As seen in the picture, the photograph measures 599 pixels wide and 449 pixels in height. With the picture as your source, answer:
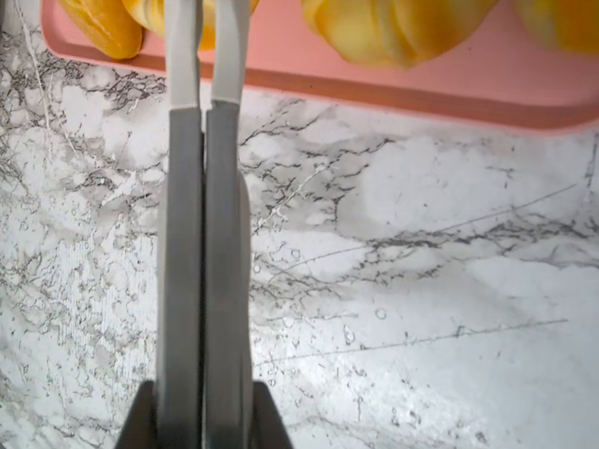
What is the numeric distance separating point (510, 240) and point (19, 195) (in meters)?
0.398

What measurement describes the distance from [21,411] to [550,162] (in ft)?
1.637

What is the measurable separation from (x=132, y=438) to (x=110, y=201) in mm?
269

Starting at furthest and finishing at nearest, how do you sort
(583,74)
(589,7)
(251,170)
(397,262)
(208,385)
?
(251,170) > (397,262) > (583,74) > (589,7) > (208,385)

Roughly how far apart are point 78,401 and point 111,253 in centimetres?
14.8

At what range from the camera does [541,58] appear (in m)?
0.187

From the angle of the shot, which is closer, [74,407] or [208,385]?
[208,385]

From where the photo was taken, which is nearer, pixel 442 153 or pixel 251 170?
pixel 442 153

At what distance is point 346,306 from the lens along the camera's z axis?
238 mm

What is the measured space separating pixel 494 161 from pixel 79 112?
29.4cm

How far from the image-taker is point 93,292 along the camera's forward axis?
1.047ft

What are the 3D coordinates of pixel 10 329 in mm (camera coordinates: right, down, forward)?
(-313, 109, 379)

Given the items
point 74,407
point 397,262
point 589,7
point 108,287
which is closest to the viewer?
point 589,7

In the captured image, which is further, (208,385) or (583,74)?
(583,74)

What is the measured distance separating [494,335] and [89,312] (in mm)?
294

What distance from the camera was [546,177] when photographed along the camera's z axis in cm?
19.6

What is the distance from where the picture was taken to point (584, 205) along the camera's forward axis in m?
0.194

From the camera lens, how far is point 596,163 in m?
0.190

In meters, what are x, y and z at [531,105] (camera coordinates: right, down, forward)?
(0.095, -0.049, 0.191)

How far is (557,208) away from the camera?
0.647 feet

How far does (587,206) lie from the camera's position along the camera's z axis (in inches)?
7.63

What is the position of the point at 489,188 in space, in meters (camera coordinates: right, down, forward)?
(0.083, -0.017, 0.204)

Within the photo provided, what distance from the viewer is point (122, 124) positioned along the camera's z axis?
0.917 ft
